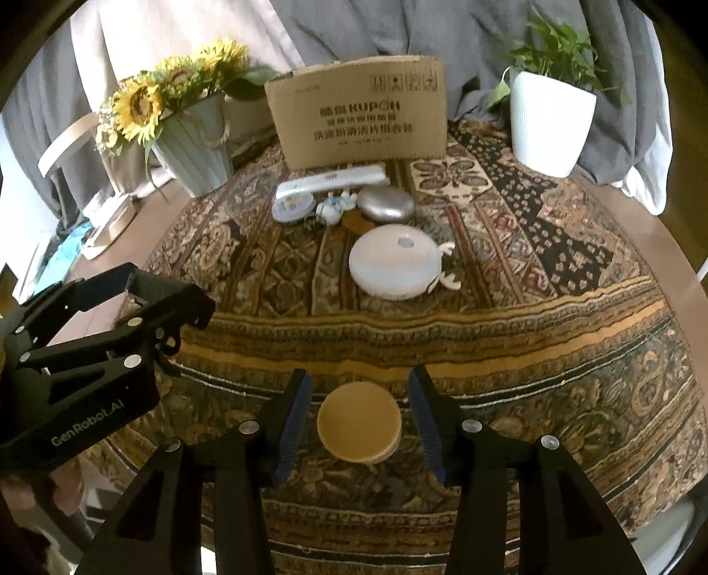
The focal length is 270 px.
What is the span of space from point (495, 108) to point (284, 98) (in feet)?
1.308

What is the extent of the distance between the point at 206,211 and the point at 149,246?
0.117 m

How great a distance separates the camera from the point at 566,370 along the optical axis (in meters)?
0.148

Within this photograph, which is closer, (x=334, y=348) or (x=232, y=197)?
(x=334, y=348)

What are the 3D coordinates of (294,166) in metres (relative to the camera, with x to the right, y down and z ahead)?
(-0.096, -0.206, 0.364)

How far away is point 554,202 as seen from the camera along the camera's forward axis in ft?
0.855

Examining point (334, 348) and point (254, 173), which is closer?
point (334, 348)

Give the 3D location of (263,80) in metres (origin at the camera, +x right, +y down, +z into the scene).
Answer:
(-0.158, -0.371, 0.320)

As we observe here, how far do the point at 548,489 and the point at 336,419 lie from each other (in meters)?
0.096

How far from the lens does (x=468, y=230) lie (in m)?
0.243

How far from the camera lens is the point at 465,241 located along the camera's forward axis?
0.771 ft

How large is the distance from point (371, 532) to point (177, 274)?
0.317 metres

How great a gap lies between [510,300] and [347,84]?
0.305 m

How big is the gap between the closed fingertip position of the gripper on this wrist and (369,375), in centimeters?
4.5

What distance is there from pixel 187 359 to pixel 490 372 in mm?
237

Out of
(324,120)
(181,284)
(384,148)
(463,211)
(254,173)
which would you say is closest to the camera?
(181,284)

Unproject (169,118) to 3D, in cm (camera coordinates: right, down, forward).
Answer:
(-26.8, -26.3, 24.8)

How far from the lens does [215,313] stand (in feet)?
0.735

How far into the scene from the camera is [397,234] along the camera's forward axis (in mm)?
204

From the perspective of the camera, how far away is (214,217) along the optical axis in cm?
33.2

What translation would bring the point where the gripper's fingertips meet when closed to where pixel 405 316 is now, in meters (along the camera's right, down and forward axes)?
(0.033, -0.028, 0.067)

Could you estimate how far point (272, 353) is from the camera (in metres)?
0.193

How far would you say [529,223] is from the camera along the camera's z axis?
24.1cm

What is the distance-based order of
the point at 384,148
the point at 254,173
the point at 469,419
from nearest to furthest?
the point at 469,419
the point at 384,148
the point at 254,173

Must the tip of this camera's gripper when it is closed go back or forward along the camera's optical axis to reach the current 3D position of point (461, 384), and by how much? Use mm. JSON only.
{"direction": "forward", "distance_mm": 30}

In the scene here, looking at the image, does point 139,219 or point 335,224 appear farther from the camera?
point 139,219

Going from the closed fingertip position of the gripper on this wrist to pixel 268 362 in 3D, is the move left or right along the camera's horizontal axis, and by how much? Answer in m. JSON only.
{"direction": "left", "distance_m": 0.067}
